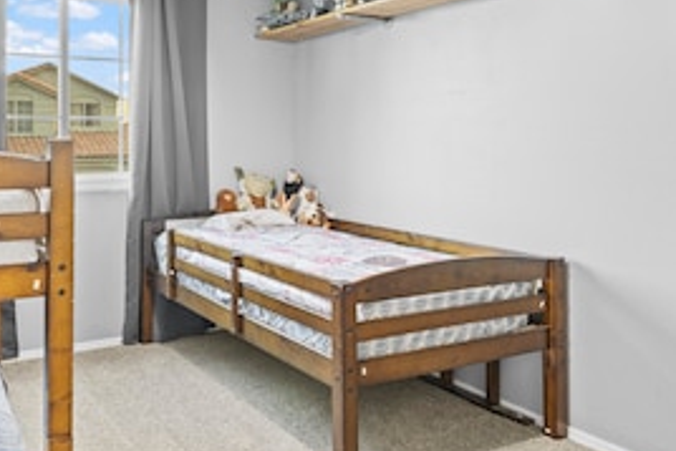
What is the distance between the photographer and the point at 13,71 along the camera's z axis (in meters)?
3.76

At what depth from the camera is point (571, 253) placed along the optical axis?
303 centimetres

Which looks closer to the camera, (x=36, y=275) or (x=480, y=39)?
(x=36, y=275)

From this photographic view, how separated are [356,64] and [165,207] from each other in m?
1.41

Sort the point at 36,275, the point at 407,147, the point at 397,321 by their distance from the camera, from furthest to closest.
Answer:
the point at 407,147 → the point at 397,321 → the point at 36,275

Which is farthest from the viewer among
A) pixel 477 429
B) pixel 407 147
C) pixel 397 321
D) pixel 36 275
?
pixel 407 147

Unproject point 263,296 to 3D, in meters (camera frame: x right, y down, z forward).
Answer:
(-0.32, 0.28, 3.02)

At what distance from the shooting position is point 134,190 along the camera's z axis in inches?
161

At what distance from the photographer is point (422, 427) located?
10.4 ft

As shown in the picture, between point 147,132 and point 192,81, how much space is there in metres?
0.42

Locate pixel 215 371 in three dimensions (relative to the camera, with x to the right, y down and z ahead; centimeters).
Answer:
(-64, 73, 376)

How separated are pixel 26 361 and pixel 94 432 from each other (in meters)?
1.10

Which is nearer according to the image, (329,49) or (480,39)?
(480,39)

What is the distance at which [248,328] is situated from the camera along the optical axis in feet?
10.4

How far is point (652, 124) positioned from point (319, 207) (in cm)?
198

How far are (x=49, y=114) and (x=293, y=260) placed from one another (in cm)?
191

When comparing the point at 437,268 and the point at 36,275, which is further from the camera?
the point at 437,268

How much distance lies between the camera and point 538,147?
3105mm

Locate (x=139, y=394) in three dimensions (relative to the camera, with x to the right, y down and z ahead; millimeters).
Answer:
(-939, 776, 3410)

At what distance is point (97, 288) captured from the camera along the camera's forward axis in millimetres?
4081

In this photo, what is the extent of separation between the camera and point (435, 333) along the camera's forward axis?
2749 millimetres

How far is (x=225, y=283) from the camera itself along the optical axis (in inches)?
132

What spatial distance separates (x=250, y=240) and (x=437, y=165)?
100cm
